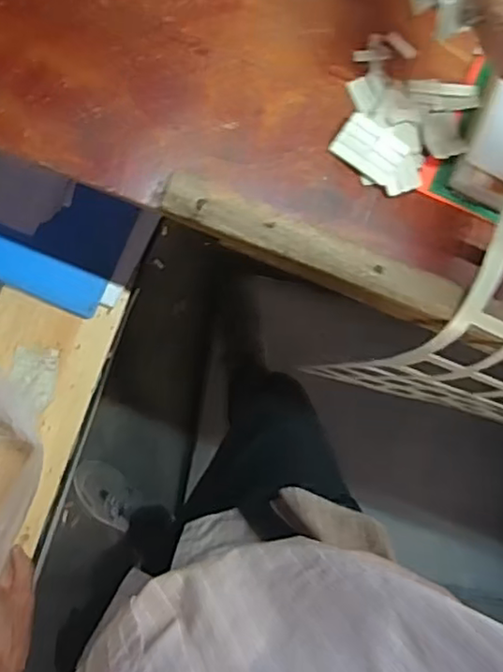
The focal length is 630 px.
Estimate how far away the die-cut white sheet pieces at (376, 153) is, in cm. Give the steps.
Endpoints: (340, 128), (420, 182)
Real size ~ 8.1 cm
Size in the image = sqrt((420 - 340)**2 + (182 - 128)**2) = 97 px
Depth = focal length * real size / size in the image = 630 * 8.1 / 97 = 52.6 cm
